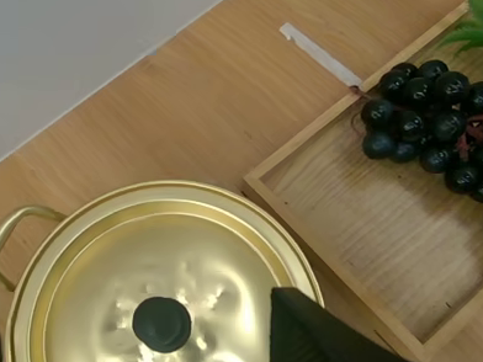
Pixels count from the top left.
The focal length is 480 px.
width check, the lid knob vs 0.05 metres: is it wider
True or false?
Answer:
False.
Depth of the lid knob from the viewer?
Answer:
The camera is 0.230 metres from the lid knob.
